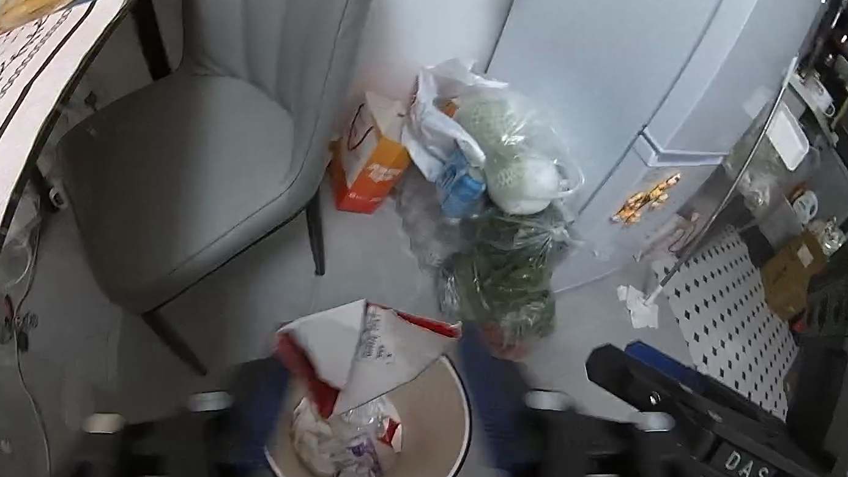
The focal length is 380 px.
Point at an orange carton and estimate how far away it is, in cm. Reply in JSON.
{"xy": [371, 156], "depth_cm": 87.6}
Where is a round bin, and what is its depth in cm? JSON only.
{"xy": [432, 405], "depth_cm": 46.8}
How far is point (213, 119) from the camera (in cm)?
56.8
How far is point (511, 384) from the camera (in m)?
0.084
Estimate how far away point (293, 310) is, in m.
0.862
